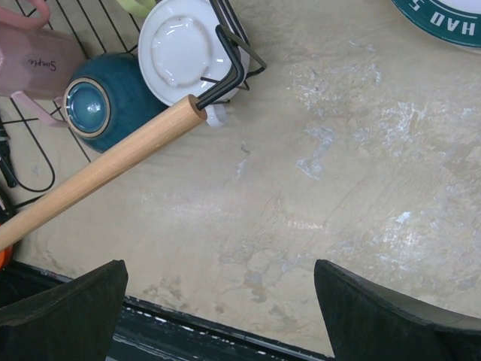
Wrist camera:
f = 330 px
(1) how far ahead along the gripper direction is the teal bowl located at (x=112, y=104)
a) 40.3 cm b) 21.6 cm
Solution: b
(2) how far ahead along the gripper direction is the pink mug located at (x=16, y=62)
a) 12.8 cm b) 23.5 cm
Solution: b
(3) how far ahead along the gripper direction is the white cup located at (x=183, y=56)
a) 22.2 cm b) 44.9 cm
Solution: a
